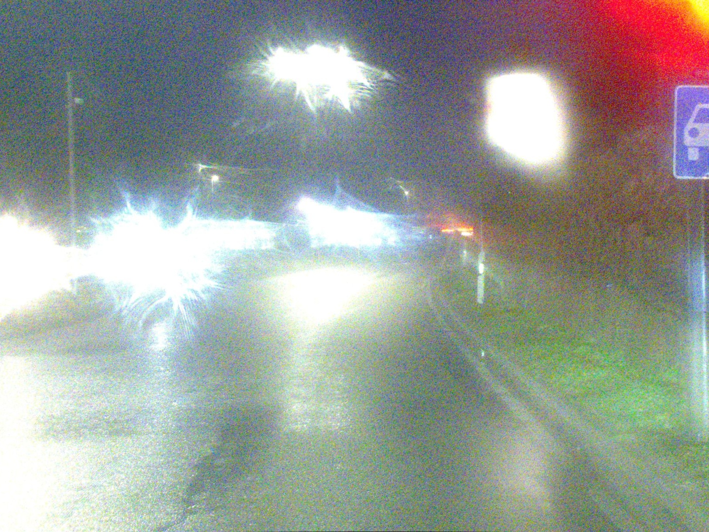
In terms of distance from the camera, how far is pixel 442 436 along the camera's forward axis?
11.7 m

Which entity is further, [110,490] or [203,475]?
[203,475]

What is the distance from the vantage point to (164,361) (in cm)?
1793

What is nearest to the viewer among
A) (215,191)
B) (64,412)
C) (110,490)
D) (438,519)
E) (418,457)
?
(438,519)

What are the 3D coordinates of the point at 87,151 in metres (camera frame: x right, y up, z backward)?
(-5.97, 2.53, -33.97)

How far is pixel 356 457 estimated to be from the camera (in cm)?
1037

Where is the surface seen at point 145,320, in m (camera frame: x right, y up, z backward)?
(-3.65, -0.95, -26.56)

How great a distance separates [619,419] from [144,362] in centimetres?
774

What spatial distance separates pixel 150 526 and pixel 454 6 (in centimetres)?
1714

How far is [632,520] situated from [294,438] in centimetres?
341

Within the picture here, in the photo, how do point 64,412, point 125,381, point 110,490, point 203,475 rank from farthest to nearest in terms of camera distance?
point 125,381 > point 64,412 > point 203,475 > point 110,490

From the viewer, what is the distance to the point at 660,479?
9.21 meters

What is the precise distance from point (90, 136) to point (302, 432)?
917 inches

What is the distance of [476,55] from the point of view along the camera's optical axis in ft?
80.0

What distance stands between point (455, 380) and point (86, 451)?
6168 mm

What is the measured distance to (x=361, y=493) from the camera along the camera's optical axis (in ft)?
29.6

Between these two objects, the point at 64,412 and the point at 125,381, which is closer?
the point at 64,412

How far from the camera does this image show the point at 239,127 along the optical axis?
70461 mm

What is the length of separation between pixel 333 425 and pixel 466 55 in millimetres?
13412

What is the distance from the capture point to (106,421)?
12.4 meters

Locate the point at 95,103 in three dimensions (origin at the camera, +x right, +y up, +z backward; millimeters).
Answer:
(-5833, 3628, -34302)

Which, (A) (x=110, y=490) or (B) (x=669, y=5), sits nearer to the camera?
(A) (x=110, y=490)

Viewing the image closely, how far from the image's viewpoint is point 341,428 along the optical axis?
39.5ft
